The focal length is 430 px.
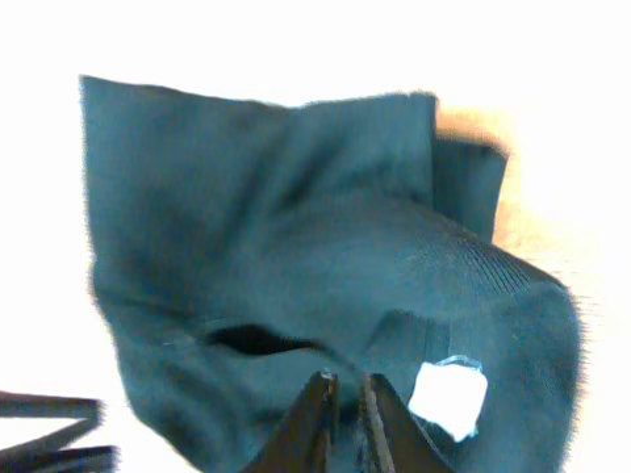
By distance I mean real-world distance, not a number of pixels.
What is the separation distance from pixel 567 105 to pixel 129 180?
8.32 inches

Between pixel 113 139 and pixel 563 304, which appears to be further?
pixel 113 139

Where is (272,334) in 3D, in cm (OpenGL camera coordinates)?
(-1.9, -4.4, -19.3)

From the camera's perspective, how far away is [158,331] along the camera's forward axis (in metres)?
0.23

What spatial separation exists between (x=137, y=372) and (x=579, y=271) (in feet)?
0.71

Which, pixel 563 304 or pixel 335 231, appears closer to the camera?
pixel 563 304

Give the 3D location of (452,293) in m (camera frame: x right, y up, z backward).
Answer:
(0.048, -0.020, -0.147)

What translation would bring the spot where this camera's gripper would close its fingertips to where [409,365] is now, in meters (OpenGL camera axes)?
(0.028, -0.014, -0.063)

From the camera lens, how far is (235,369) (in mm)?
202

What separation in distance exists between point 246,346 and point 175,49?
154mm

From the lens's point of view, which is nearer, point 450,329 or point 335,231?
point 450,329

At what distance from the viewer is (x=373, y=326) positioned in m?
0.17

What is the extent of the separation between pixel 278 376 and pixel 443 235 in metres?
0.10

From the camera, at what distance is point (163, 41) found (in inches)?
8.91

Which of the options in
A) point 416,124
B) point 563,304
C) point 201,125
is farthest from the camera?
point 201,125

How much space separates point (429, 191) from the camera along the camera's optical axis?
156 mm

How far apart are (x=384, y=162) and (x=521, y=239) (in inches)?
2.40

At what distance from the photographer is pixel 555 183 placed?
0.15 meters

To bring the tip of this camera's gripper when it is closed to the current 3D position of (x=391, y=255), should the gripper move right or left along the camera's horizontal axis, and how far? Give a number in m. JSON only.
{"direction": "right", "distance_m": 0.021}

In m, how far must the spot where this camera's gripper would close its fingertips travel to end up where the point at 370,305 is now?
0.07

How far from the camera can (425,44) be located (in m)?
0.16

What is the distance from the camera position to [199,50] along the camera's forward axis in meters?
0.22

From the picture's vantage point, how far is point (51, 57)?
10.72 inches

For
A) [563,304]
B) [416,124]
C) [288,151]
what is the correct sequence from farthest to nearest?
[288,151], [416,124], [563,304]

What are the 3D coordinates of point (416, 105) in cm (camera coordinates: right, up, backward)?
(3.8, 4.9, -15.6)

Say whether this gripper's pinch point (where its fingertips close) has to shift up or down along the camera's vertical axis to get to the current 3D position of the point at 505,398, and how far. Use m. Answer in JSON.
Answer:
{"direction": "down", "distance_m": 0.021}
